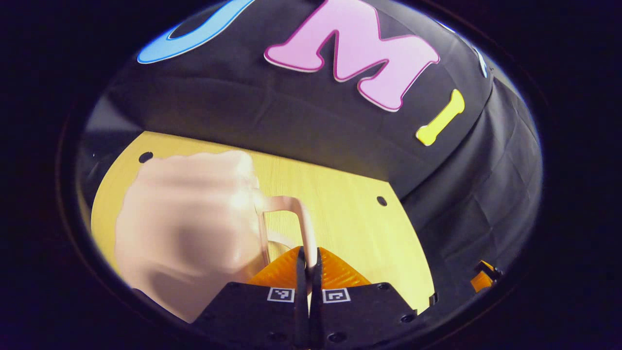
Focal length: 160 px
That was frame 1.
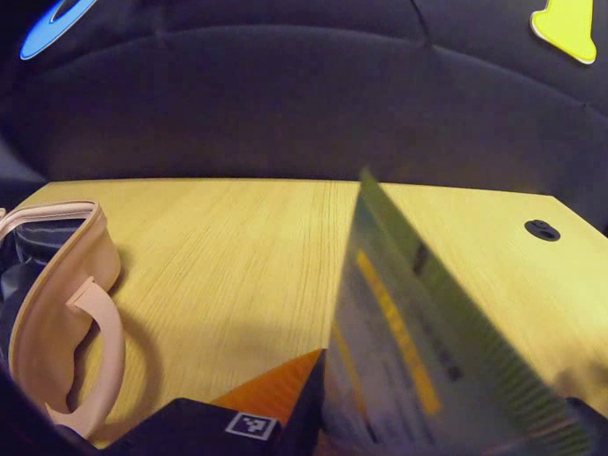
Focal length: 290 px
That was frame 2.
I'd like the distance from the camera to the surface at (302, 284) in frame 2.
approx. 23.7 cm

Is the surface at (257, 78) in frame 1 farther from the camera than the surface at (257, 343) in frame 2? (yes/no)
yes

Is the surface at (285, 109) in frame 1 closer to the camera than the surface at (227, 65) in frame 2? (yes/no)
no

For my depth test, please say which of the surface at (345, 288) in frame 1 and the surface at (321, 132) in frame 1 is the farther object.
the surface at (321, 132) in frame 1

